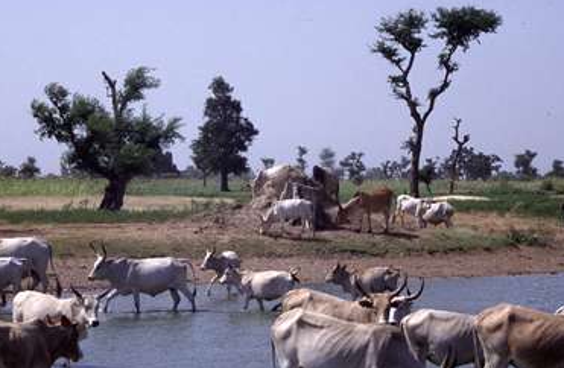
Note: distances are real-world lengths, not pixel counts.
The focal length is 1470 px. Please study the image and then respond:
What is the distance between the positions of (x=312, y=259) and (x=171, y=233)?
368 cm

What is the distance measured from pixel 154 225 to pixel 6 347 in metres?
23.6

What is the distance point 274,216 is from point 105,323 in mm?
12112

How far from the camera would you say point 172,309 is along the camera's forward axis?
26.7 m

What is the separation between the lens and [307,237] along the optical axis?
1405 inches

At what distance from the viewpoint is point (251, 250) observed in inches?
1353

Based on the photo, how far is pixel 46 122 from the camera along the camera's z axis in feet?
160

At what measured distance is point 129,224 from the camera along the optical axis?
127ft

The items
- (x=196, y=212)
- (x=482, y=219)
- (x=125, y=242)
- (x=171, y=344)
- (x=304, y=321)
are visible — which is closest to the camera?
(x=304, y=321)

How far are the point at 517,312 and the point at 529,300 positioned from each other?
1194 cm

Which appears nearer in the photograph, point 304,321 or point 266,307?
point 304,321

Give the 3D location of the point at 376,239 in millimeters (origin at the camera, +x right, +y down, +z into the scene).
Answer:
(2335, 1376, 36501)

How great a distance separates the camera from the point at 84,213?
4212 centimetres

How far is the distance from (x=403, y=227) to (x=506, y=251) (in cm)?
346

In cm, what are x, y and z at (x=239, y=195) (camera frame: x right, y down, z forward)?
(-192, 51, 6610)

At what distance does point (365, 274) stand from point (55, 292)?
21.5 feet

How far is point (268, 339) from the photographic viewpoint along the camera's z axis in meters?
22.2

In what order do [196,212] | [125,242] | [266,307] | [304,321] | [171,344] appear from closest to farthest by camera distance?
[304,321], [171,344], [266,307], [125,242], [196,212]

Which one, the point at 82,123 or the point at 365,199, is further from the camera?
the point at 82,123

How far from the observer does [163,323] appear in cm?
2462

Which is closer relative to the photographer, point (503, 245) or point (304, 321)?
point (304, 321)

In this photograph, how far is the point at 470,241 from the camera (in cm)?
3790

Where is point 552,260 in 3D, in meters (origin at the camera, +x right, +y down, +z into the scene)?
(6.84, 1.94, 37.40)
